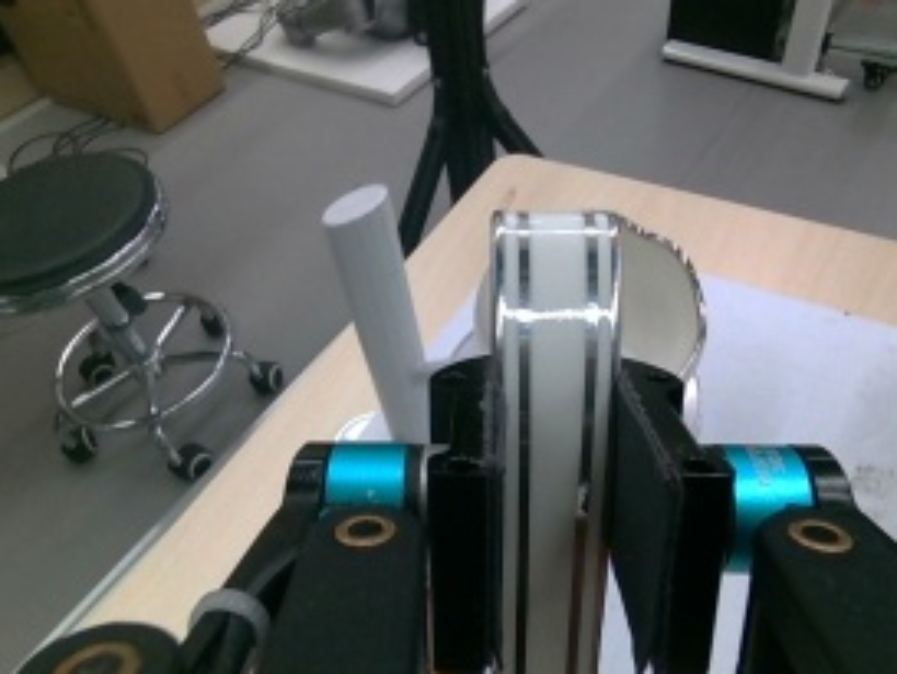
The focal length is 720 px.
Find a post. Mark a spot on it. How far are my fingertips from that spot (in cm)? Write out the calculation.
Where the fingertips would meet: at (540, 431), depth ≈ 11.4 cm
Post: at (376, 300), depth ≈ 21.3 cm
Ahead = object depth - fingertip depth = 21.3 - 11.4 = 9.9 cm
Right of the fingertips ≈ -4.1 cm
Down from the fingertips ≈ -3.2 cm
Total distance = √(ahead² + right² + down²) = √(9.9² + (-4.1)² + (-3.2)²) = 11.2 cm
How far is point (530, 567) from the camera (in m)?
0.087
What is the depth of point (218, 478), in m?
0.482
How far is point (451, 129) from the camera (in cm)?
138.1
